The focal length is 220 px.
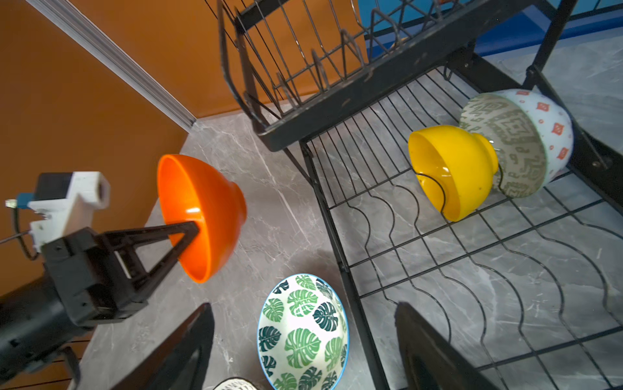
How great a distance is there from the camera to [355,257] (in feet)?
1.06

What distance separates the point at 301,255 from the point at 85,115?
2.018 ft

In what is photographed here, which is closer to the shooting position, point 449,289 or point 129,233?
point 129,233

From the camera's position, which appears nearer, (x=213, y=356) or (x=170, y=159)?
(x=170, y=159)

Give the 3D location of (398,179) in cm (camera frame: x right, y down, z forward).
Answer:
(14.8, -1.6, 34.5)

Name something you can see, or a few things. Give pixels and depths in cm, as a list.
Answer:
- yellow bowl [451,168]: 21.4 cm
- grey-green patterned bowl [519,141]: 26.9 cm
- leaf bowl [302,330]: 30.3 cm

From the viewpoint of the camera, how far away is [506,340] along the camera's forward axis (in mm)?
227

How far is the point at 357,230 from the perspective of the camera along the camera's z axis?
1.114 feet

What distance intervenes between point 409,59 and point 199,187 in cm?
17.4

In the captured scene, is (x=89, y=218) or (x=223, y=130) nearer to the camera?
(x=89, y=218)

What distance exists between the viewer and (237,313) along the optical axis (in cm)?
36.6

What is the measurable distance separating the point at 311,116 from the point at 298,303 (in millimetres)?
265

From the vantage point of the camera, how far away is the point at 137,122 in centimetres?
63.0

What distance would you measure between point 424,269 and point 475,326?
0.228ft

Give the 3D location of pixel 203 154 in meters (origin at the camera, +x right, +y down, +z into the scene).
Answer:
(-0.286, -0.095, 0.615)

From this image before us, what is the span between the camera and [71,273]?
0.16 meters

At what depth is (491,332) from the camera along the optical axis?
0.23 meters

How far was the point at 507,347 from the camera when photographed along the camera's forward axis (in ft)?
0.74
